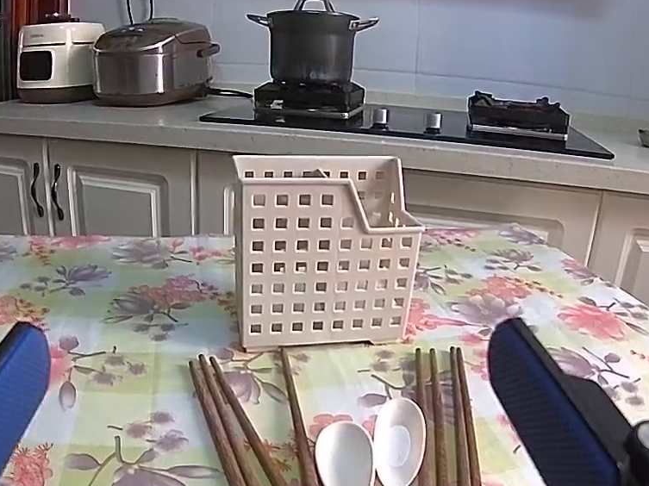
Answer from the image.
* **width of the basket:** 14.8 cm
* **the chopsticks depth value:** 27.8 cm
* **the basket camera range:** 40.5 cm
